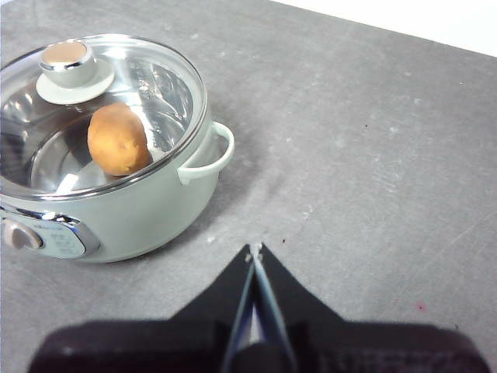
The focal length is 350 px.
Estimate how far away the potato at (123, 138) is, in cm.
36.2
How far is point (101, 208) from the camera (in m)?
0.303
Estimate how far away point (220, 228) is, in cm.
42.4
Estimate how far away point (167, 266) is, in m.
0.394
